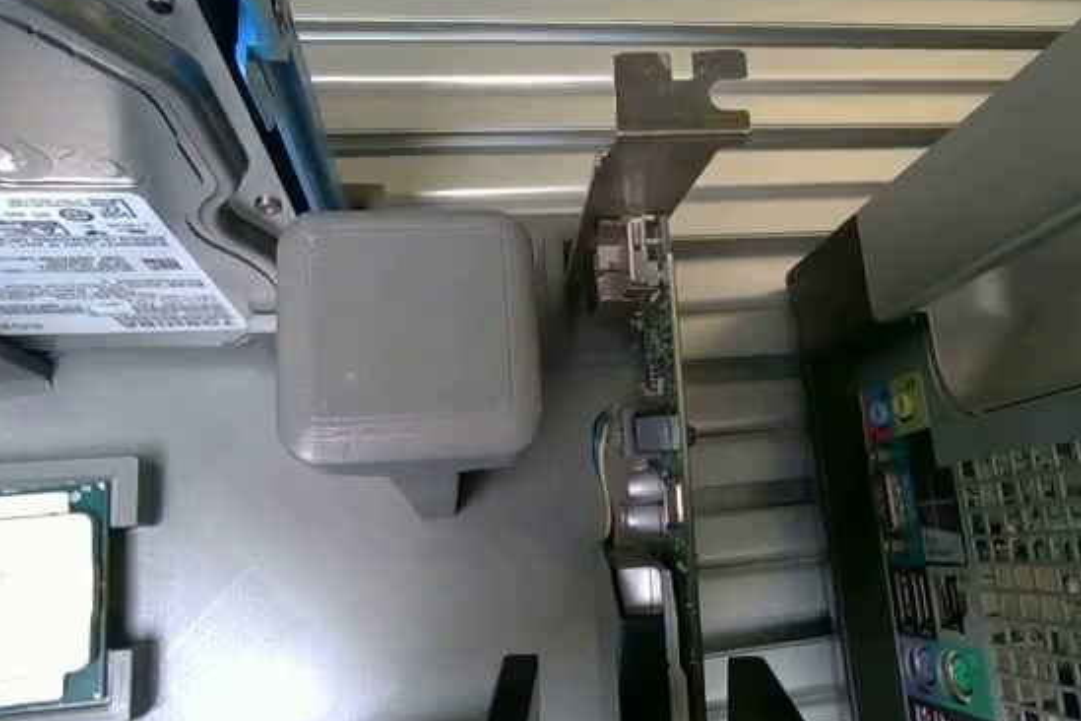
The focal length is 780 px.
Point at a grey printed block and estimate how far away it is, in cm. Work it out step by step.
Position in the image: (406, 351)
Edges: (276, 364), (540, 364)
Size in the image = 540 − 276 = 264 px
Actual size ≈ 2.8 cm
Distance = focal length × actual size ÷ size in the image = 780 × 2.8 ÷ 264 = 8.3 cm
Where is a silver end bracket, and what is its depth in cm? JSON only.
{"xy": [662, 127], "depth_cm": 10.7}
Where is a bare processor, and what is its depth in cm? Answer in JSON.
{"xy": [18, 597], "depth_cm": 18.1}
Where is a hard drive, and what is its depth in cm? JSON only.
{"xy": [67, 166], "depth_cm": 11.4}
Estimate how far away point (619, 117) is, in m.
0.107
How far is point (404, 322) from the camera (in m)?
0.083
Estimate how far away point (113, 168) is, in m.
0.116
